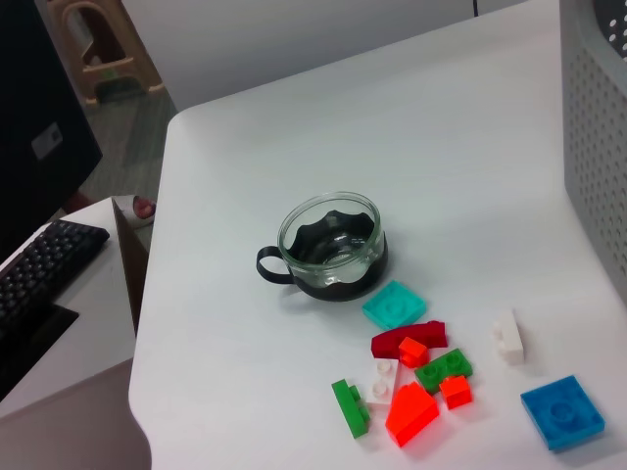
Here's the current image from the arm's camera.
Operator: i need the depth for the spot at pixel column 512, row 197
Use cm. Format: JSON
Robot: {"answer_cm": 45}
Operator: i need the depth for the spot at pixel column 114, row 62
Use cm. Format: JSON
Robot: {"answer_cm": 250}
Operator: i need the depth for the spot at pixel column 59, row 19
Use cm. Format: JSON
Robot: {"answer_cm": 233}
Operator: i need the depth for the spot at pixel column 311, row 438
Use cm. Format: JSON
Robot: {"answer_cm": 36}
Operator: i need the depth for the spot at pixel column 84, row 369
Use cm. Format: JSON
Robot: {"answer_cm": 73}
Operator: i need the depth for the spot at pixel column 98, row 120
Use cm. Format: JSON
Robot: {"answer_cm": 241}
